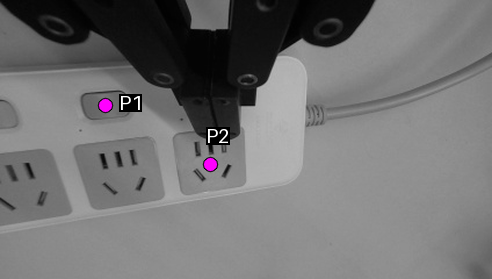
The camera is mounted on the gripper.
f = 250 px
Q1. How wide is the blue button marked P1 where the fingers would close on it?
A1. 0.012 m

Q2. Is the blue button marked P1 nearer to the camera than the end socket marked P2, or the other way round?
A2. the blue button

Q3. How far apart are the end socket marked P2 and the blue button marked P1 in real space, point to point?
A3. 0.053 m

